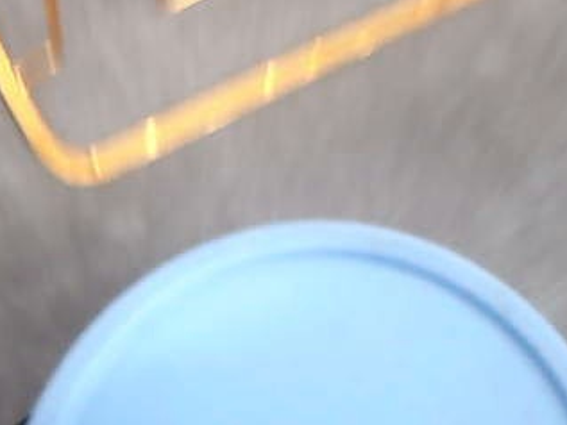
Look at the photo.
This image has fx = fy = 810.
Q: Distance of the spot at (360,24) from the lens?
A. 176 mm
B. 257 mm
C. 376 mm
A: B. 257 mm
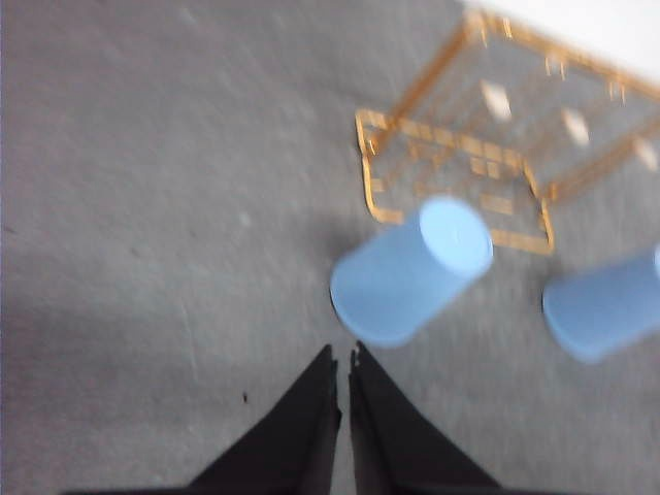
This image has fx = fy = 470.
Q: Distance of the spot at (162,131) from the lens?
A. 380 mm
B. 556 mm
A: A. 380 mm
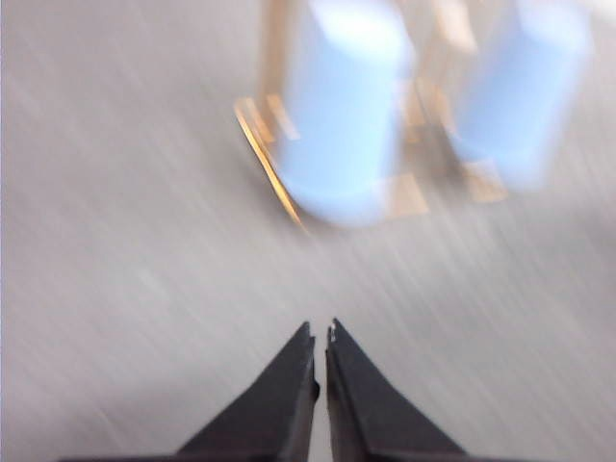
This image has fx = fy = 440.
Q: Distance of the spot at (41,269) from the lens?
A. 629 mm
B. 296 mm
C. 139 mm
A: B. 296 mm
